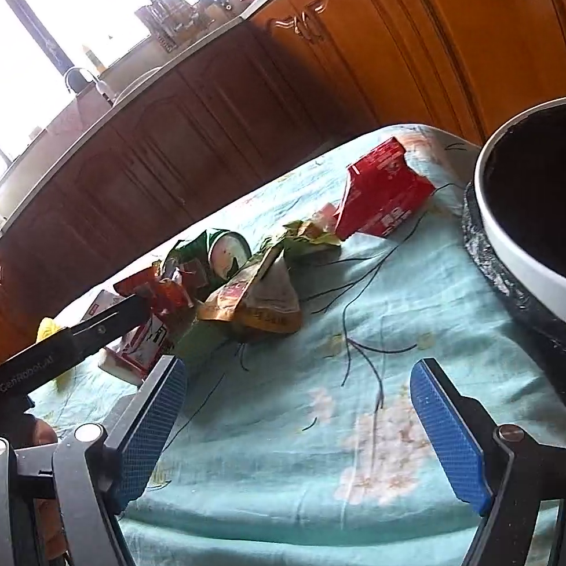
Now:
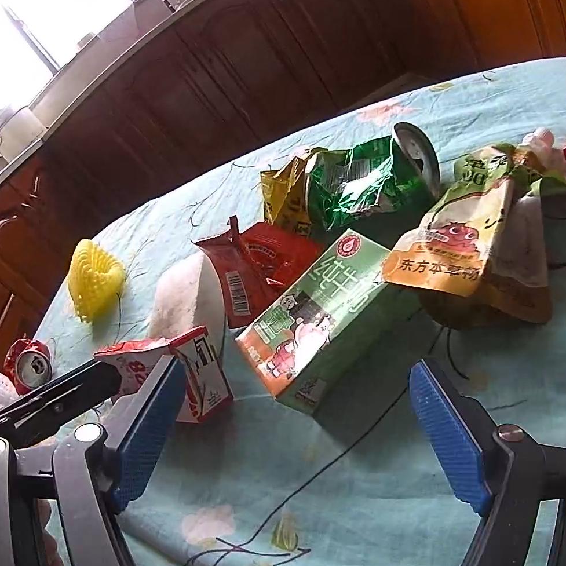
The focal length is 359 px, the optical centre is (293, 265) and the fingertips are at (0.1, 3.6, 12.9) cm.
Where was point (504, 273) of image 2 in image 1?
[260, 306]
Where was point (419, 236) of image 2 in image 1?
[218, 292]
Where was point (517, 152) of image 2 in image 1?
[302, 225]
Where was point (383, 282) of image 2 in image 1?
[197, 320]
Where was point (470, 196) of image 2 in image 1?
[257, 263]
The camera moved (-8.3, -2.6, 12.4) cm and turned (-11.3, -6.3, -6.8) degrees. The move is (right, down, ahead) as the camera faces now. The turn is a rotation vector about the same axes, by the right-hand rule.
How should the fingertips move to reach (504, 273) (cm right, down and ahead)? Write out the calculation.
Match in image 1: (260, 306)
Lens distortion: too large to triangulate
Estimated depth ≈ 12.9 cm
Right of the camera ≈ 8.7 cm
Down from the camera ≈ 0.3 cm
From the fingertips = (right, down, depth) - fingertips = (8.7, 0.3, 12.9) - (0.1, 3.6, 12.9) = (8.6, -3.3, 0.0) cm
Would the fingertips close on that exact spot? no
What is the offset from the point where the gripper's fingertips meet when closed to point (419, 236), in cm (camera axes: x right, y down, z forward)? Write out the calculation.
Match in image 1: (218, 292)
Lens distortion: small
Corrected for the turn = (218, 292) rotated by (11.3, 6.3, 6.8) degrees = (260, 214)
Shift in x = 260 - 419 = -159 px
Pixels from centre = 260 - 293 = -33 px
Depth = (focal length × move right - pixels from centre × move ahead) / shift = (359 × (-8.3) - (-33) × 12.4) / (-159) = (-2979.7 - (-409.2)) / (-159) = -2570.5 / (-159) = 16.2 cm
Right of the camera ≈ 6.0 cm
Down from the camera ≈ -1.4 cm
From the fingertips = (right, down, depth) - fingertips = (6.0, -1.4, 16.2) - (0.1, 3.6, 12.9) = (5.9, -5.0, 3.3) cm
Would the fingertips close on that exact spot? no
